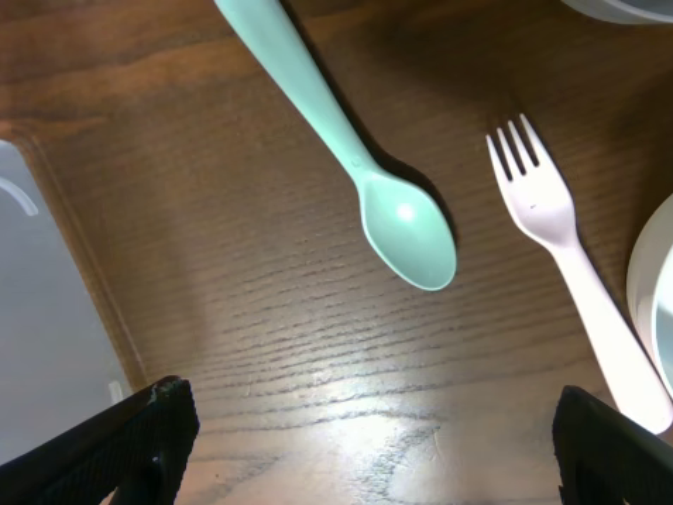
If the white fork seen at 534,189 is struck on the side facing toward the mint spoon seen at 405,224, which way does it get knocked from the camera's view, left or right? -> right
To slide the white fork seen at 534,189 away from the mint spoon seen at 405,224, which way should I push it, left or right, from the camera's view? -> right
